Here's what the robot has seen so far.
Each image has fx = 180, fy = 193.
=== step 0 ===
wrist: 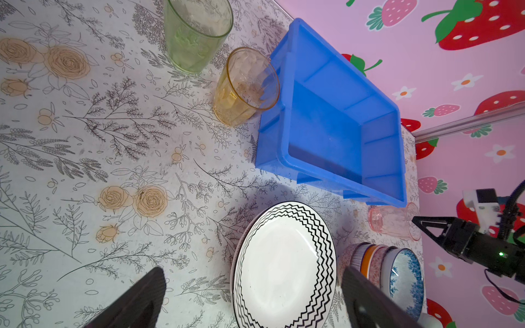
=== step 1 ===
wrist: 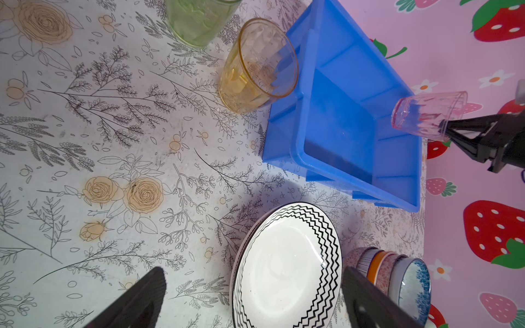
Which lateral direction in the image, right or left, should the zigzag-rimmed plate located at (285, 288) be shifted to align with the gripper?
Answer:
Left.
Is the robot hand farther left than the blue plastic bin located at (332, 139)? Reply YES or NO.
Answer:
YES.
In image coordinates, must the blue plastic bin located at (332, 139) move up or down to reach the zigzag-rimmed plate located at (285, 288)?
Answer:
Down.
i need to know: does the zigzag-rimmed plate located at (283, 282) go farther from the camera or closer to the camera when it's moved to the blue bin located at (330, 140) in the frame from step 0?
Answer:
Farther.
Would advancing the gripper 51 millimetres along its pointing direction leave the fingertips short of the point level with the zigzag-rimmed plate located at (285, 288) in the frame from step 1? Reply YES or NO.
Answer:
YES.
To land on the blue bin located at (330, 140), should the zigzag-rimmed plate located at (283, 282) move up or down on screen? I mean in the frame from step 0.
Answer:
Up.
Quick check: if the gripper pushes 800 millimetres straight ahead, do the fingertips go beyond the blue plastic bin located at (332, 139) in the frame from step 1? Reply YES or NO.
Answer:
YES.
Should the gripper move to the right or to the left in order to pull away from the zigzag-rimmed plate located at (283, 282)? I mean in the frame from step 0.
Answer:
Left.
